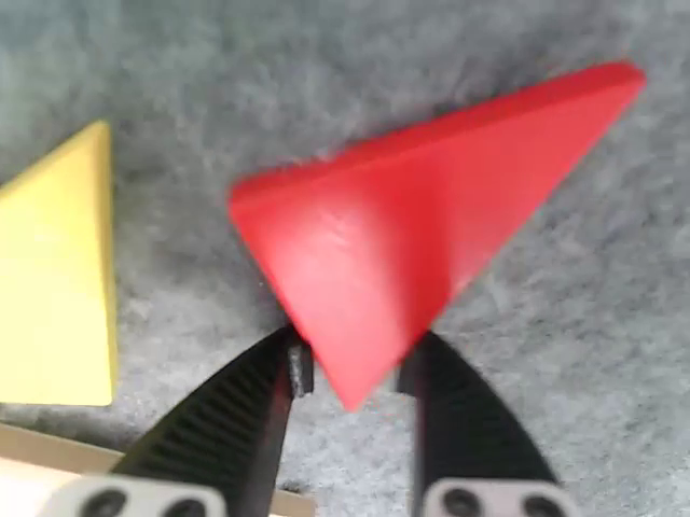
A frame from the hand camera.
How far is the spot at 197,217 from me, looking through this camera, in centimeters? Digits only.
9.5

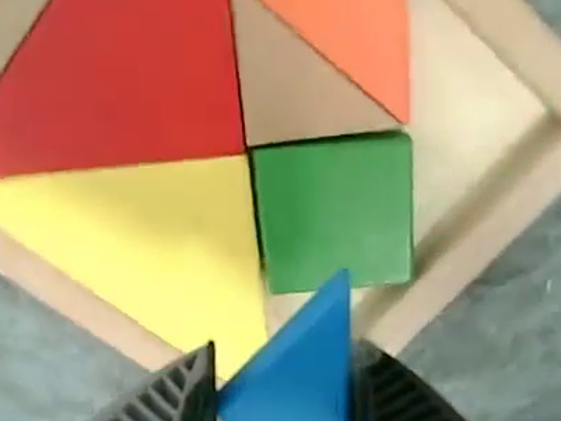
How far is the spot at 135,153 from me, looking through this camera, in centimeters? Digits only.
12.7

